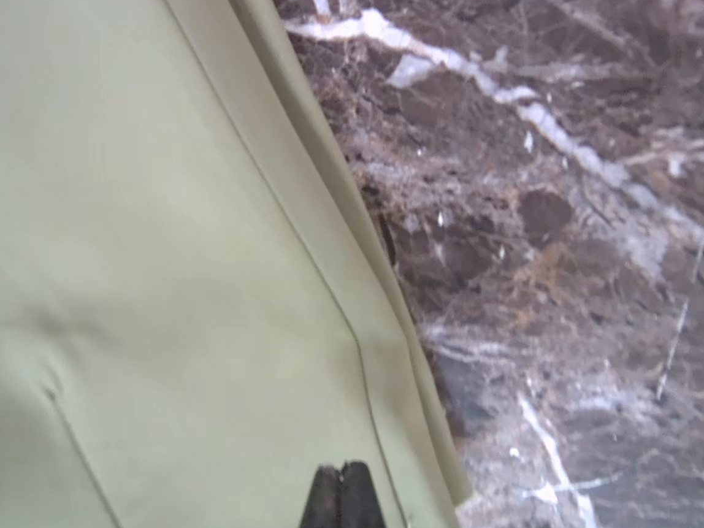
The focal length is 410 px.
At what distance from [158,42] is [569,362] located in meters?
0.159

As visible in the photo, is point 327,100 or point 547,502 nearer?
point 327,100

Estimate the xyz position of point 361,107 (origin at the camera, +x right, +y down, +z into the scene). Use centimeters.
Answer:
(0.3, -4.6, 12.8)

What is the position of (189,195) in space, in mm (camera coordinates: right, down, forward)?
(-49, -20, 124)

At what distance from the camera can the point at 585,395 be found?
0.460 feet

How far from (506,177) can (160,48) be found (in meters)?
0.110

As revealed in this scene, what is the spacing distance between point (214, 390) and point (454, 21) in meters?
0.130

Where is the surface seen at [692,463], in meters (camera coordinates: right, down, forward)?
(0.114, 0.062, 0.142)

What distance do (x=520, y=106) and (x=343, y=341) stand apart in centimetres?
8.8

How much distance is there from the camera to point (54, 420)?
0.128m

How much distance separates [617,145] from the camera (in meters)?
0.125

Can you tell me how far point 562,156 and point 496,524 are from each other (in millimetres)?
122

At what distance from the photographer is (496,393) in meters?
0.142

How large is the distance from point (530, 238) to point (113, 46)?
136 millimetres

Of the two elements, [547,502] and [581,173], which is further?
[547,502]

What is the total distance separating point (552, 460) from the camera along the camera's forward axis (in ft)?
0.477

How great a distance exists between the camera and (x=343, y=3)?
0.123 m

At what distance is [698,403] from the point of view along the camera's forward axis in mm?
138

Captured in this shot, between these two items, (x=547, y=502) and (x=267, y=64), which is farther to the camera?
(x=547, y=502)

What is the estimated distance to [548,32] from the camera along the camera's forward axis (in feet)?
0.396

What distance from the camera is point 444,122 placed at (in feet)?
0.418
